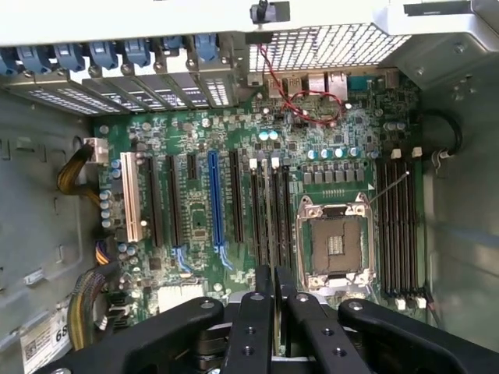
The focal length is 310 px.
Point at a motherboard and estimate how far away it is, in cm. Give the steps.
Location: (214, 194)
Endpoints: (102, 208), (422, 197)
Apparent size = √((422 − 102)² + (208 − 197)²) = 320 px
True size ≈ 31.9 cm
Distance from the camera = focal length × true size ÷ apparent size = 310 × 31.9 ÷ 320 = 30.9 cm
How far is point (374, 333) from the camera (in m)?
0.09
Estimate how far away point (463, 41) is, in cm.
17.6
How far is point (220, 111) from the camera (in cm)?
30.3
